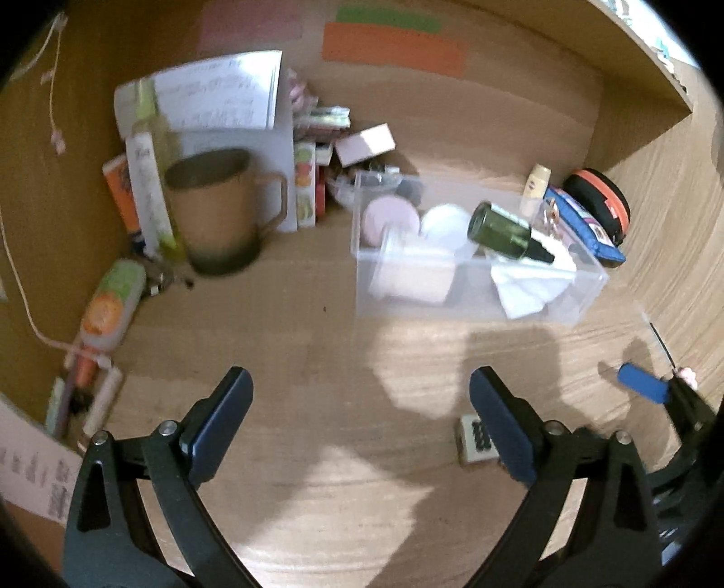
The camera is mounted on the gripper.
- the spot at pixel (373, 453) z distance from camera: 0.159m
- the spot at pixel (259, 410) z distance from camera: 0.174m
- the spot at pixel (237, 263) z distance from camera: 0.264m
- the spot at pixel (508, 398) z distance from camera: 0.082m
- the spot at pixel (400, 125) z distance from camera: 0.357m
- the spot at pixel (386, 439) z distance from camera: 0.167m
